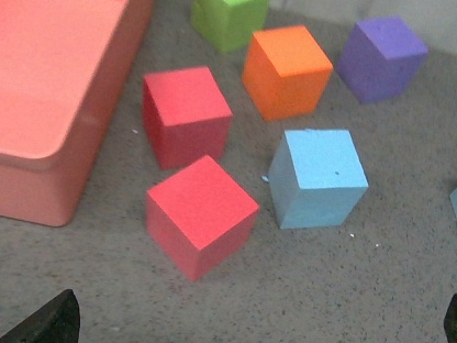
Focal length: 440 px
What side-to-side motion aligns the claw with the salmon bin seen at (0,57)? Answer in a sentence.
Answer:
The sideways correction needed to align the end effector with the salmon bin is 22.6 cm left.
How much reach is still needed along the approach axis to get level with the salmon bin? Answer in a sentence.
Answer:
The gripper's remaining advance to be level with the salmon bin is 38.2 cm.
